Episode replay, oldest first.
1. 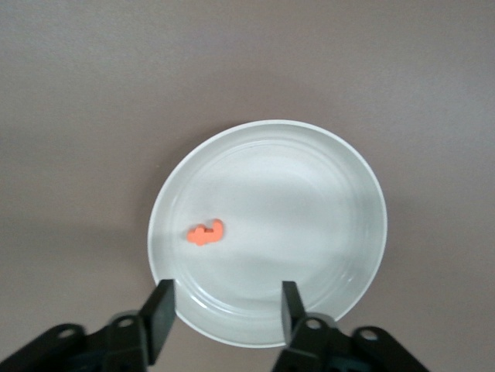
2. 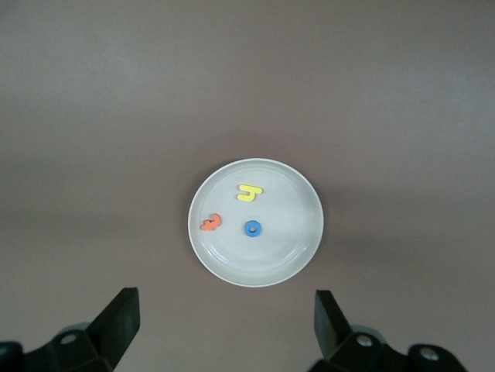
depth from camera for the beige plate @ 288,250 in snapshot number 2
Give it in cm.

Its depth is about 47cm.

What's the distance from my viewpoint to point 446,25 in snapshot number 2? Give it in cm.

The depth is 41cm.

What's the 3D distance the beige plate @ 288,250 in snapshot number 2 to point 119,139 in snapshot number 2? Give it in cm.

My estimate is 30cm.

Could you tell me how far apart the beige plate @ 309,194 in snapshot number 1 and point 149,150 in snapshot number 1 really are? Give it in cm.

Roughly 14cm in a straight line.

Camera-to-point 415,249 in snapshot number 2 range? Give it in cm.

Roughly 48cm.

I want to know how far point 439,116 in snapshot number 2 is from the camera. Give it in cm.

Close to 43cm.

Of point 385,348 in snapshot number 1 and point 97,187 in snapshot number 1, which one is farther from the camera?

The more distant is point 97,187 in snapshot number 1.

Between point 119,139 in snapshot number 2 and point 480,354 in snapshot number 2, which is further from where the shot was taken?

The more distant is point 480,354 in snapshot number 2.

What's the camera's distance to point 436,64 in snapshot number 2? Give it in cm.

42cm or so.

